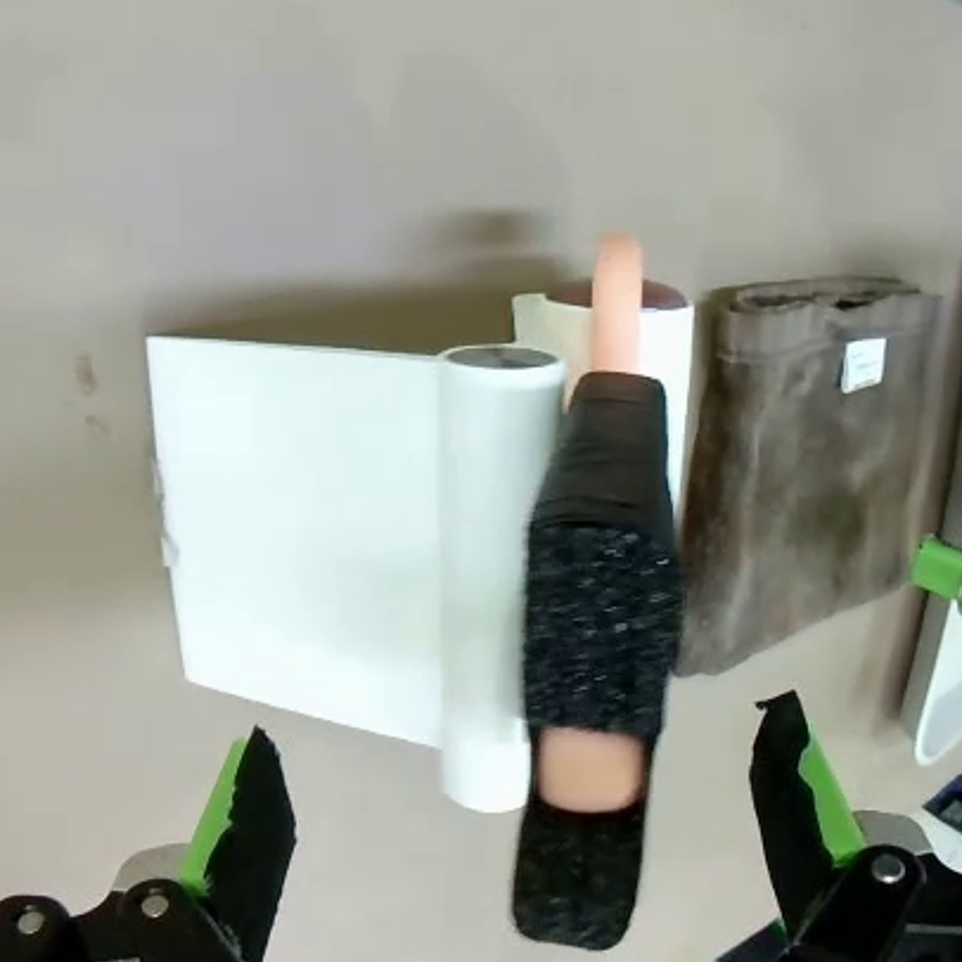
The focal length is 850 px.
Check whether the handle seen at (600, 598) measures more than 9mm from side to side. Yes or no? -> yes
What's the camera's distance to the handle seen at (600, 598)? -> 10.7cm
